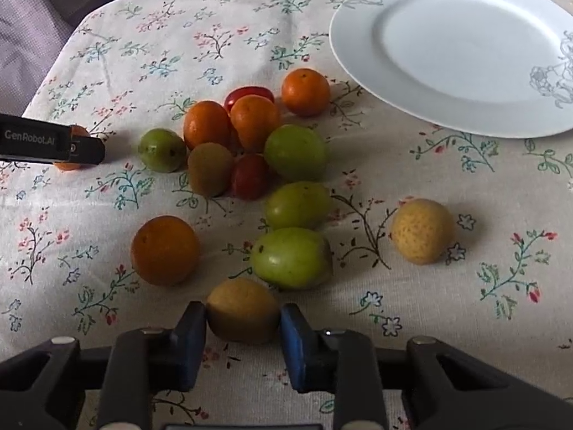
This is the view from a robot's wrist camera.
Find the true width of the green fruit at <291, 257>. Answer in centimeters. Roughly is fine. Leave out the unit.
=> 4
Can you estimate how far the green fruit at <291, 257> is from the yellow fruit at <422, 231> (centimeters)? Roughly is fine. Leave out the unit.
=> 6
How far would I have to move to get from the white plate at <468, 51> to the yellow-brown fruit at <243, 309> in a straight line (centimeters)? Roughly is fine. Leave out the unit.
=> 23
